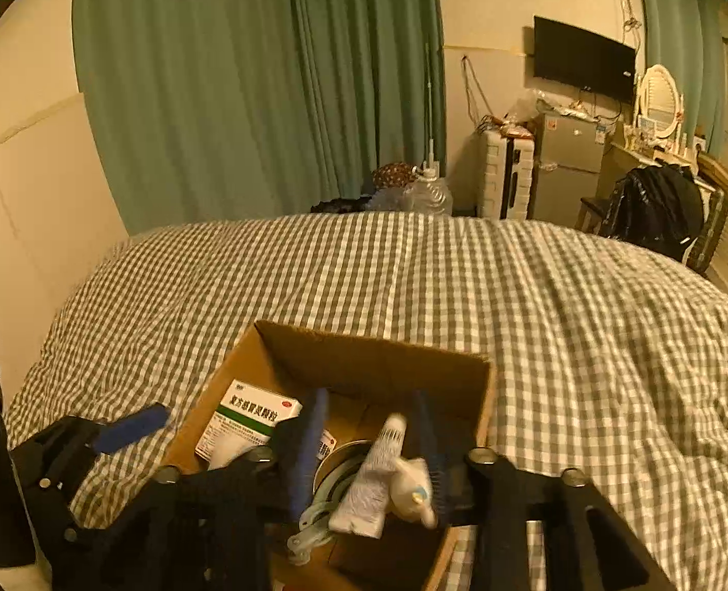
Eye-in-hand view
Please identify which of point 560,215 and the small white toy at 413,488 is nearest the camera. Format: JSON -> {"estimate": "small white toy at 413,488"}
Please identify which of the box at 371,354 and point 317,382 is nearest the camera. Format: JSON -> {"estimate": "box at 371,354"}
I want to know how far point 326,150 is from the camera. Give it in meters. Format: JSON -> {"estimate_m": 2.100}
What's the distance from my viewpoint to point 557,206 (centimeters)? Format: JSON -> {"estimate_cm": 154.7}
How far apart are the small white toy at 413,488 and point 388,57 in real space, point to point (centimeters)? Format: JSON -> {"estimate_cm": 227.9}
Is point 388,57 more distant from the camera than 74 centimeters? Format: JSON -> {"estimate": true}
